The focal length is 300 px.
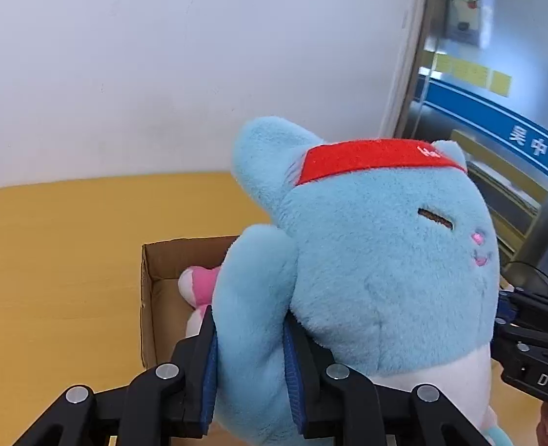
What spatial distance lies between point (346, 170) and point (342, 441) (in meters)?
0.08

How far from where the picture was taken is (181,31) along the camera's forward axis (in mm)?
629

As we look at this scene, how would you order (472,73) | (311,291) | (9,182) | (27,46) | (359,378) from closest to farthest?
1. (359,378)
2. (311,291)
3. (27,46)
4. (9,182)
5. (472,73)

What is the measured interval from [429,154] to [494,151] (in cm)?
93.0

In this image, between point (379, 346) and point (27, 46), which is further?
point (27, 46)

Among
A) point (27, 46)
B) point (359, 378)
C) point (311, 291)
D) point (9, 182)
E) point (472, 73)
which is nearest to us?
point (359, 378)

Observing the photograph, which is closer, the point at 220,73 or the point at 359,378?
the point at 359,378

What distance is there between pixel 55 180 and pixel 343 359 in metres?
0.90

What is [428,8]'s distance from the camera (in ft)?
2.56

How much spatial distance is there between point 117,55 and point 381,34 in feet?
2.67

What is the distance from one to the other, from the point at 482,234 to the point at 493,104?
0.96 metres

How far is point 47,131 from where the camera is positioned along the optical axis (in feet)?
2.03

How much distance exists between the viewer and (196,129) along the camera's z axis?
0.80m

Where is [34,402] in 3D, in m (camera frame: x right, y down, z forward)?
(-0.305, 0.231, 0.243)

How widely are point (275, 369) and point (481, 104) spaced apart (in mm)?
1045

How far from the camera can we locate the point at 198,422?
0.06 m

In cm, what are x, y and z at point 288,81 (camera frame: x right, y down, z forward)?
(4.9, -41.6, 81.9)

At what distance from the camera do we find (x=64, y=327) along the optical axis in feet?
1.16

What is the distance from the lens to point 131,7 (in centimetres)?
54.0

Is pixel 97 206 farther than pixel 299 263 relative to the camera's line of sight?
Yes

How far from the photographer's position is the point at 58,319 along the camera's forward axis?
0.36 meters

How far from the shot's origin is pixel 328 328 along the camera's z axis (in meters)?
0.09

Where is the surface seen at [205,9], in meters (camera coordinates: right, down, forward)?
(-0.162, -0.551, 0.616)
